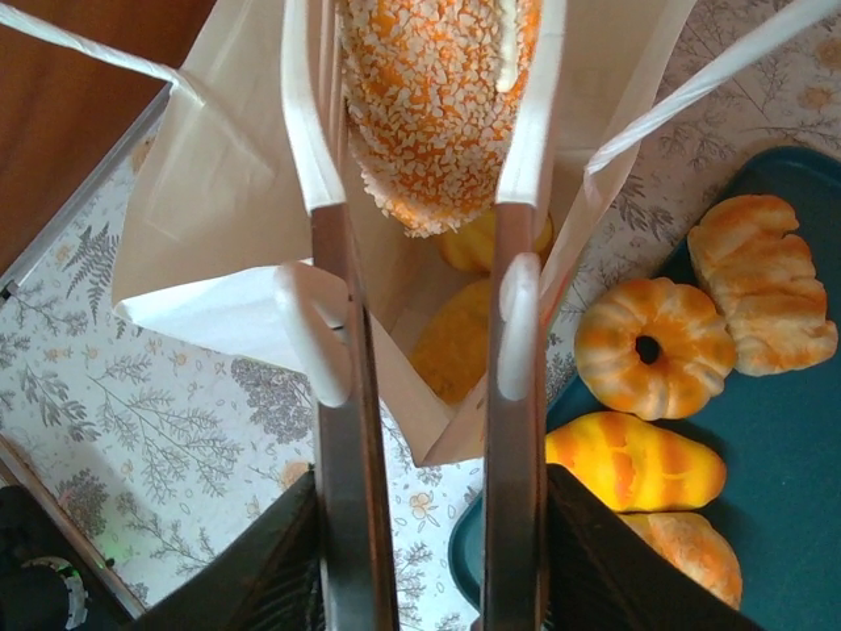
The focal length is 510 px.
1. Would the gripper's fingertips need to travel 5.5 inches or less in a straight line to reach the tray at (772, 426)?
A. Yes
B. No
B. No
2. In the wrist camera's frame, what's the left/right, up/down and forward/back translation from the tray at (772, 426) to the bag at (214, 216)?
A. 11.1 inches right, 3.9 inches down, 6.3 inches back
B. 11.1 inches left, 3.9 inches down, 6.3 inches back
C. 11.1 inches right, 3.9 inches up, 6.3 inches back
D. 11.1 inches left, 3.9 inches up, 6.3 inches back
D. 11.1 inches left, 3.9 inches up, 6.3 inches back
